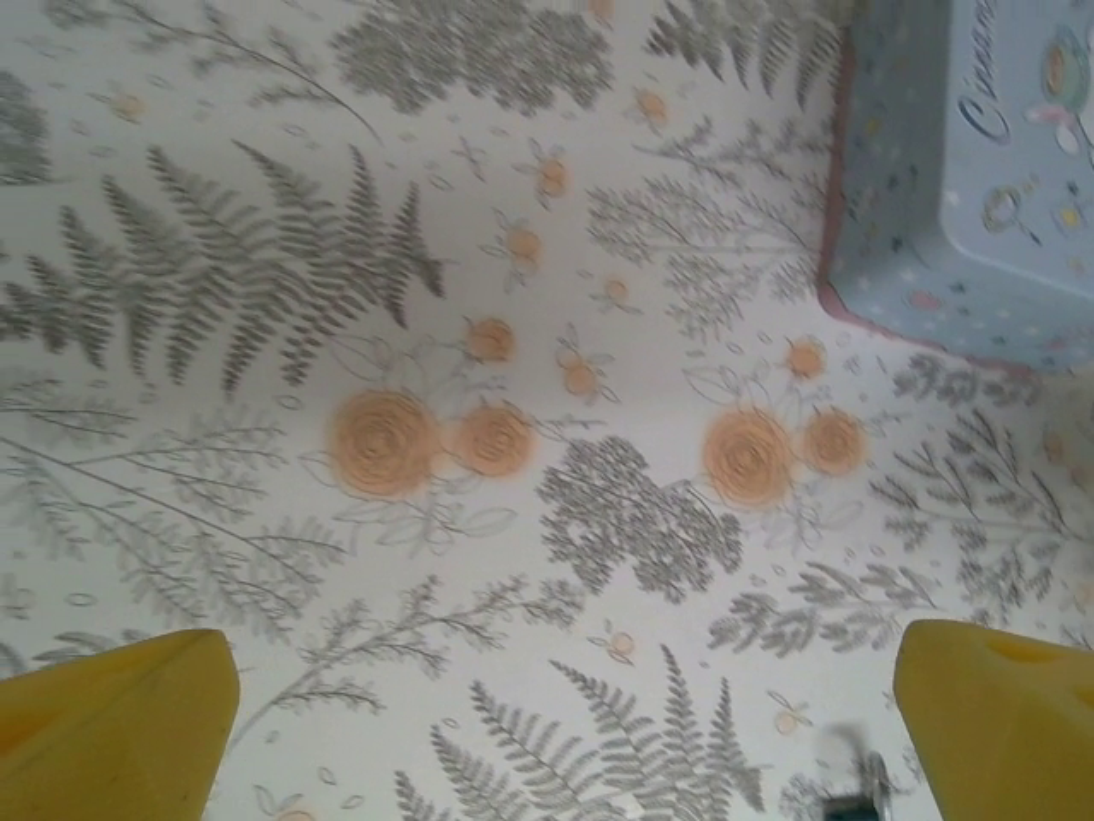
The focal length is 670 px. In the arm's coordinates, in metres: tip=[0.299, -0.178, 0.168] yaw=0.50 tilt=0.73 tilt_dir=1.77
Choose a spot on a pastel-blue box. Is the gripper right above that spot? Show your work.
Pastel-blue box: at (959, 238)
Spot straight below the gripper: (455, 606)
Gap right in the image ≈ 0.163 m
Gap up in the image ≈ 0.121 m
Image right, in the arm's axes = (cos(yaw), sin(yaw)) = (cos(0.50), sin(0.50)) = (0.878, 0.479)
Image up, in the arm's axes = (-sin(yaw), cos(yaw)) = (-0.479, 0.878)
Move = gap right × image right + gap up × image up = 0.163 × (0.878, 0.479) + 0.121 × (-0.479, 0.878) = (0.085, 0.184) m
Target = tip + move = (0.299, -0.178) + (0.085, 0.184) = (0.384, 0.006) m
Length of the move = √(0.085² + 0.184²) = 0.203 m
Lined up (within 0.02 m)? 0.203 ≥ 0.02, so no
